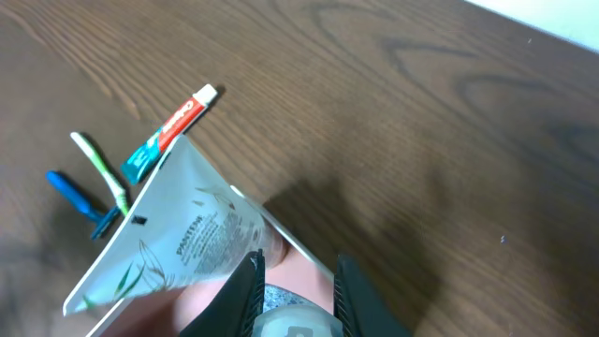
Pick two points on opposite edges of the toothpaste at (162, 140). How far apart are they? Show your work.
Real span: about 14.7 cm
Edge pixels: (126, 177), (215, 88)
Span in pixels = sqrt((215 - 126)^2 + (177 - 88)^2) = 126 px
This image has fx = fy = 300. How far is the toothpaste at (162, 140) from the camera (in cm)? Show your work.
Distance from the camera = focal length * real span / span in pixels = 300 * 14.7 / 126 = 35.0 cm
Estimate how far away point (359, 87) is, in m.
0.35
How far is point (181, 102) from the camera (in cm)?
38.2
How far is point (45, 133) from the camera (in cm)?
39.7
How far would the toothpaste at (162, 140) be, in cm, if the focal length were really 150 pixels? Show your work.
Distance from the camera = focal length * real span / span in pixels = 150 * 14.7 / 126 = 17.5 cm
